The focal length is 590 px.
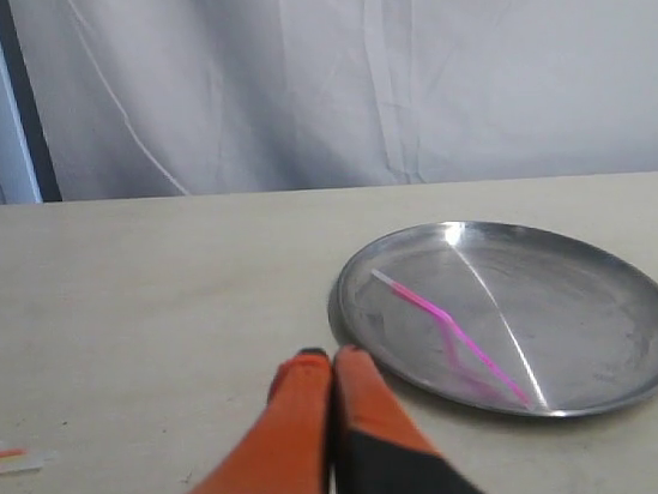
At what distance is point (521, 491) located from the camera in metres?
0.319

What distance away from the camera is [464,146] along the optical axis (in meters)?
0.714

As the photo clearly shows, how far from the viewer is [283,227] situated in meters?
0.594

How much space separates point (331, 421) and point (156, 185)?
2.161 feet

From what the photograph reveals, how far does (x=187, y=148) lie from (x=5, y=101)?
7.86 inches

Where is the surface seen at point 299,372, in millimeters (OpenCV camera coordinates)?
(-5, 22, 103)

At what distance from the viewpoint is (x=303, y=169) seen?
716 millimetres

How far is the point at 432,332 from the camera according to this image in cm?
43.8

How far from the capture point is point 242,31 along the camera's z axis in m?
0.635

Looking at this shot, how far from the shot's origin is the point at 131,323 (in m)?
0.451

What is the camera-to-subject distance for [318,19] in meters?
0.632

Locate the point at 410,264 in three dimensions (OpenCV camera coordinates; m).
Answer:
(0.072, 0.015, 0.521)

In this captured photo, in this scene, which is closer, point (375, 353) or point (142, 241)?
point (375, 353)

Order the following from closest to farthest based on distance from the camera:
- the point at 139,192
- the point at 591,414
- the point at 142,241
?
the point at 591,414 < the point at 142,241 < the point at 139,192

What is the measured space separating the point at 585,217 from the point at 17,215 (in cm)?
58.8

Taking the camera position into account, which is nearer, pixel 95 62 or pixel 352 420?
pixel 352 420

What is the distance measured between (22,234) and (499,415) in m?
0.469
